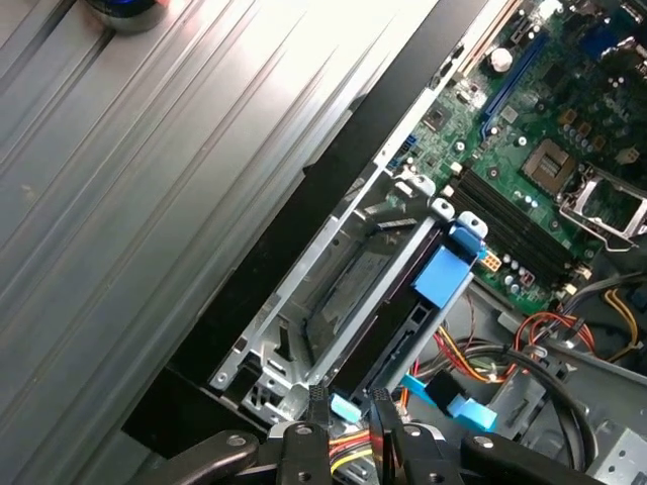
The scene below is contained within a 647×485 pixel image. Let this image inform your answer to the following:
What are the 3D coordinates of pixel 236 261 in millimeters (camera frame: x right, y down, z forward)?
(-76, 11, 347)

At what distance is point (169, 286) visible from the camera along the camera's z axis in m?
0.342

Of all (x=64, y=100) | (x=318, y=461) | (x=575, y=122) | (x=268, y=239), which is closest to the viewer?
(x=318, y=461)

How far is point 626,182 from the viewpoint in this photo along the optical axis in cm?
34.7

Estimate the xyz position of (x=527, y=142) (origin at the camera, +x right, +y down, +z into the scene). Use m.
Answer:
(0.182, -0.094, 0.354)

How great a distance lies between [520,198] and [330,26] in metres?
0.228

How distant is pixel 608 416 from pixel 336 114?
0.304 metres

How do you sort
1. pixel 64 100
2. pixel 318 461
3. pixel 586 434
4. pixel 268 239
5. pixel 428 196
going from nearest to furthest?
pixel 318 461, pixel 268 239, pixel 428 196, pixel 586 434, pixel 64 100

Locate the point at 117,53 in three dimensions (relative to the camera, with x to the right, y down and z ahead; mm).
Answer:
(-171, -162, 329)

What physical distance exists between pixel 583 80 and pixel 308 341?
1.104ft

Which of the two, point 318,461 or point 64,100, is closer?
point 318,461

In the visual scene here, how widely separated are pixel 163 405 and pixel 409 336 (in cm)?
12.2

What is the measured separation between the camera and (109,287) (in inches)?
13.25

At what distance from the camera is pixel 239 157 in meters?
0.346

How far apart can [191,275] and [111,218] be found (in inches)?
3.20

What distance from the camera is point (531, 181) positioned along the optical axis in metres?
0.353

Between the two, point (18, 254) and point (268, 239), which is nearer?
point (268, 239)

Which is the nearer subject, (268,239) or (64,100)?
(268,239)

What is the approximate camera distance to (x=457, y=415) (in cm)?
16.1

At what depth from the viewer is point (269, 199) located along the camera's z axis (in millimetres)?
351

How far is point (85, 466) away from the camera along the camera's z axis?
13.28 inches

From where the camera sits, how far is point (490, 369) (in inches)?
12.70

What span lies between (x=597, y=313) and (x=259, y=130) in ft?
1.172
